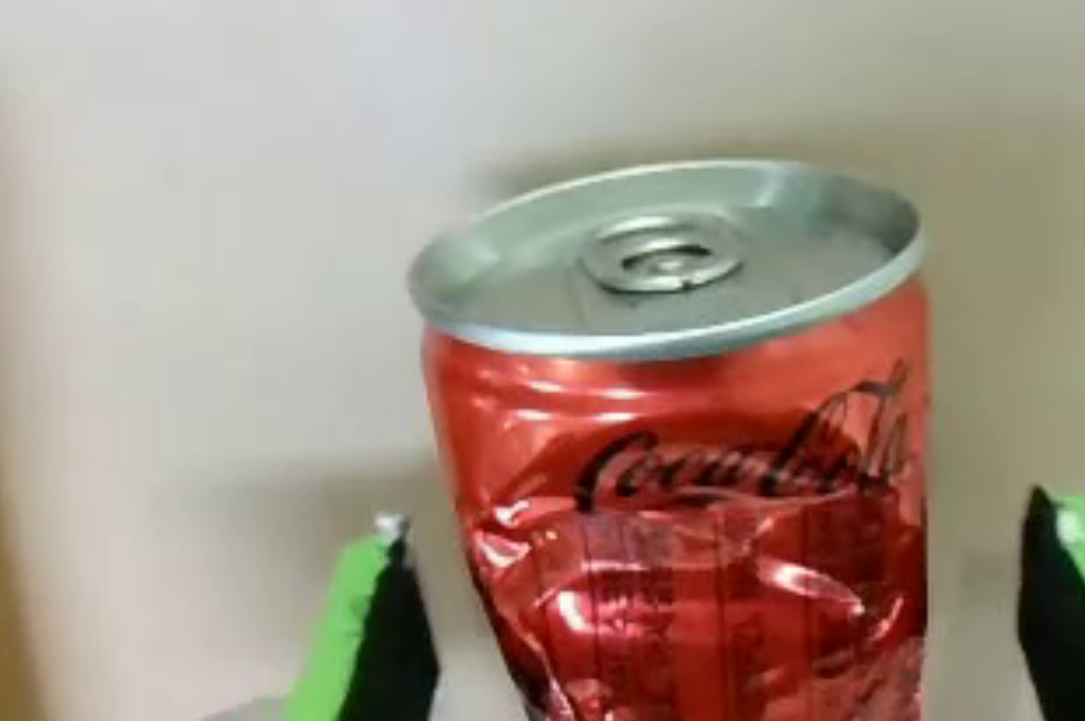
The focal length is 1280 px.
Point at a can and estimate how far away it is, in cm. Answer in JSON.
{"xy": [677, 351], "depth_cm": 11.1}
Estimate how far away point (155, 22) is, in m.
0.14
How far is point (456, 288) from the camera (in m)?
0.12
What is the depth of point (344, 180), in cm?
15.2
